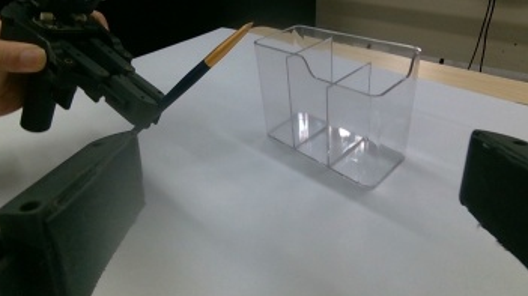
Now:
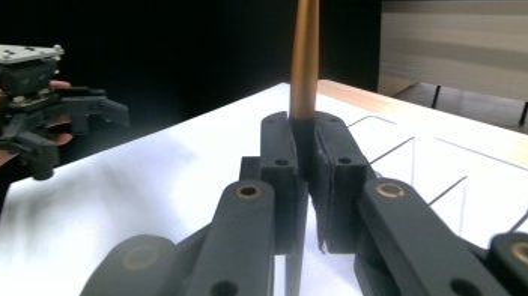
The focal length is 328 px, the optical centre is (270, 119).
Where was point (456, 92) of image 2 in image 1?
hidden
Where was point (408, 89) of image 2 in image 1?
hidden
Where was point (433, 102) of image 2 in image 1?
hidden
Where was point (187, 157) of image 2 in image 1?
hidden
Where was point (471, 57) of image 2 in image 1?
[396, 18]
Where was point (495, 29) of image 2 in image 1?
out of view
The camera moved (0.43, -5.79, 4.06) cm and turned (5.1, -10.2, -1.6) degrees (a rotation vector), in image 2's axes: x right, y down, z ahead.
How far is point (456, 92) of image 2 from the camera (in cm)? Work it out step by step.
In image 1: hidden, so can't triangulate
Depth by eye ~ 194.4 cm
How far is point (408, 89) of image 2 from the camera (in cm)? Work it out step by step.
In image 1: hidden, so can't triangulate
Depth by eye ~ 207.0 cm
